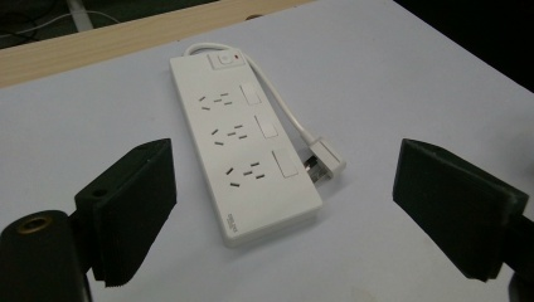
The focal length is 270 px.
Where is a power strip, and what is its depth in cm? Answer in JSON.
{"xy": [266, 196], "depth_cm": 22.6}
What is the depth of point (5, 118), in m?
0.265
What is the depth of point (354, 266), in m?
0.228
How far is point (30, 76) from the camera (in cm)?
32.4
